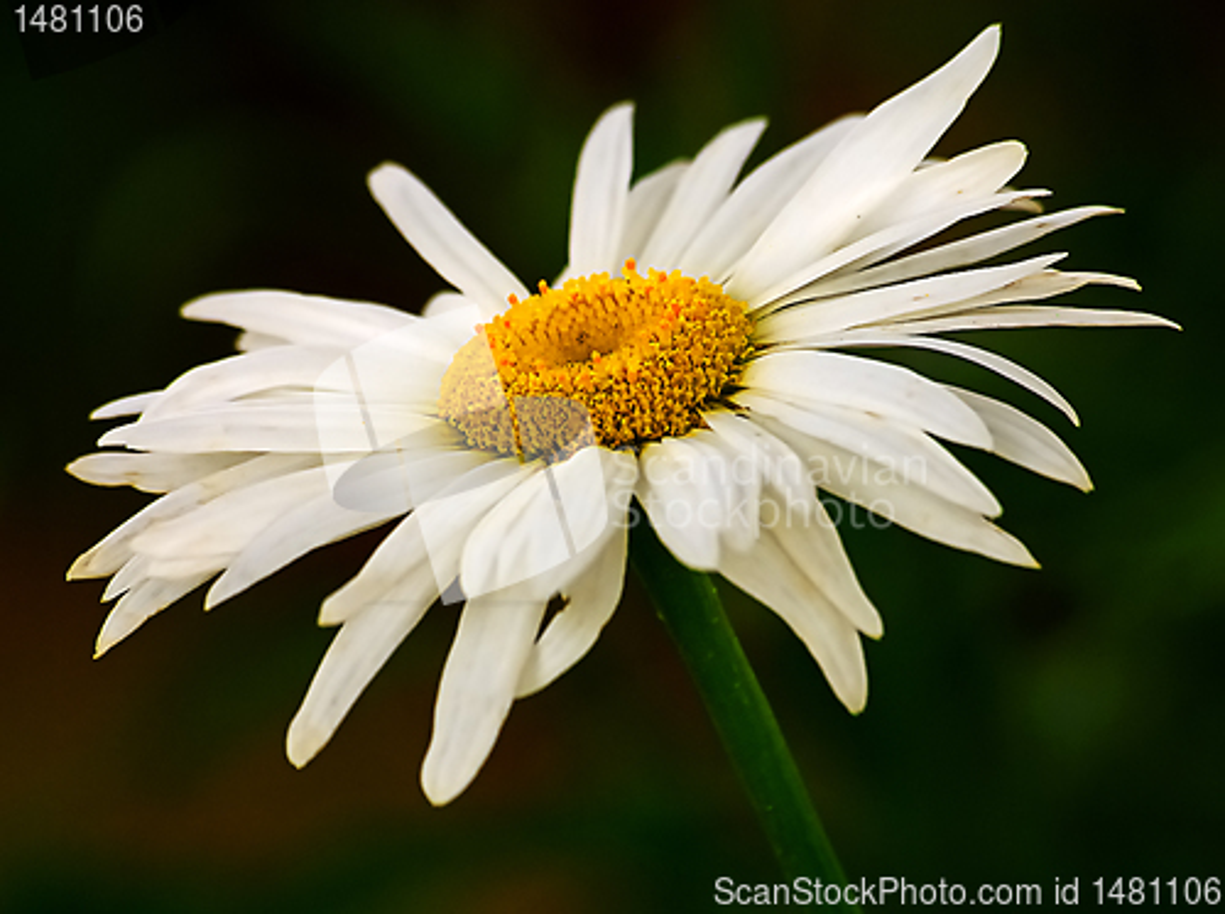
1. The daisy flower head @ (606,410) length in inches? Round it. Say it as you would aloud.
Three inches
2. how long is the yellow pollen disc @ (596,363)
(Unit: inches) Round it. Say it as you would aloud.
One inch
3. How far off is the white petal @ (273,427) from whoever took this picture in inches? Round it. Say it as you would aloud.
Five inches
